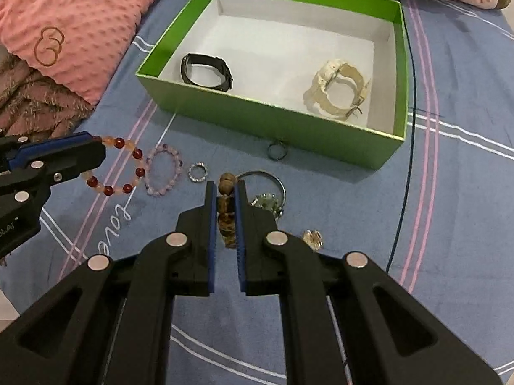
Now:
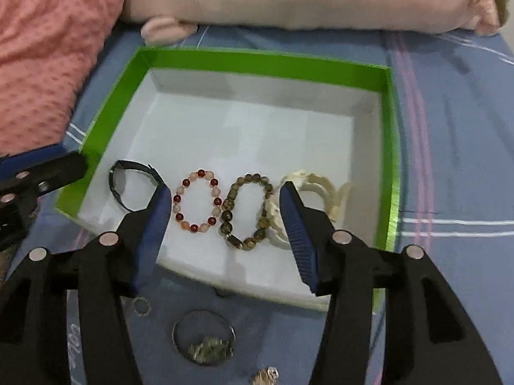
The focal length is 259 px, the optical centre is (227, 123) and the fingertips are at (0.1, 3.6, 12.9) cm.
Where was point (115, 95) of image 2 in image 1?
[186, 12]
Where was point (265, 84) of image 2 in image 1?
[307, 10]
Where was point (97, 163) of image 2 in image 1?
[170, 56]
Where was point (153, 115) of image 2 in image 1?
[216, 30]
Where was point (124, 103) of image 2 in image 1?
[194, 17]
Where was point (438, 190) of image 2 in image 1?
[441, 102]
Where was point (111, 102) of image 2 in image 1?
[181, 16]
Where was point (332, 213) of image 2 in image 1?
[362, 92]
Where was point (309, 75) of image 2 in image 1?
[340, 4]
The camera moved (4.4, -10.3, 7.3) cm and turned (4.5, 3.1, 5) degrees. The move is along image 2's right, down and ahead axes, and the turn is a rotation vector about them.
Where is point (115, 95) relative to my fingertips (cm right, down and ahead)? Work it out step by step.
In image 1: (186, 12)
Lens distortion: too large to triangulate
Depth: about 26.5 cm
Right of the camera: about -12.3 cm
Down from the camera: about -3.1 cm
From the fingertips = (right, down, depth) - fingertips = (-12.3, -3.1, 26.5) - (0.1, 3.6, 12.9) = (-12.4, -6.7, 13.6) cm
Between the fingers? no
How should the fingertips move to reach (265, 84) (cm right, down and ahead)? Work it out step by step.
In image 1: (307, 10)
Lens distortion: too large to triangulate
Depth: about 27.6 cm
Right of the camera: about 4.2 cm
Down from the camera: about -4.3 cm
From the fingertips = (right, down, depth) - fingertips = (4.2, -4.3, 27.6) - (0.1, 3.6, 12.9) = (4.1, -7.9, 14.7) cm
Between the fingers? no
